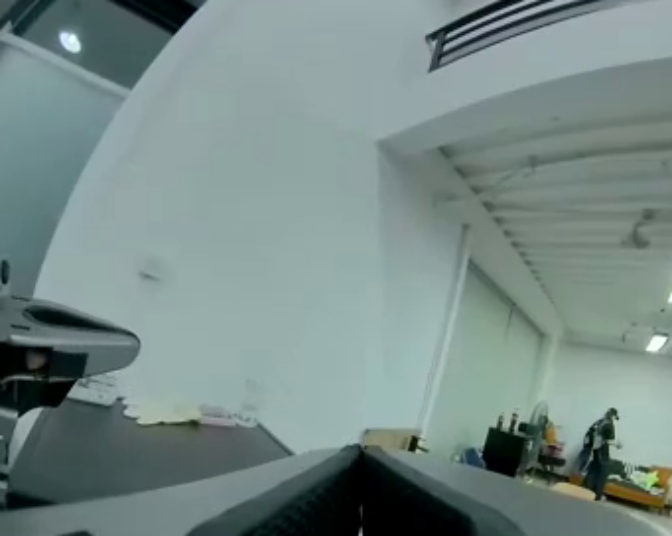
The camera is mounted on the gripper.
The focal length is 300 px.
Prompt: Which of point (483,249) and point (454,296) is at the greater distance from the camera?
[A] point (483,249)
[B] point (454,296)
Response: A

Prompt: Find out if point (635,361) is farther than 2 m from the camera
[A] Yes
[B] No
Response: A

Prompt: How far off is point (529,150) from whoever took this picture?
[A] 1.63 m
[B] 6.83 m
[C] 0.80 m
[D] 3.34 m
Response: A

Prompt: Would point (584,255) be more than 1.5 m from the camera in this shot?
[A] Yes
[B] No
Response: A

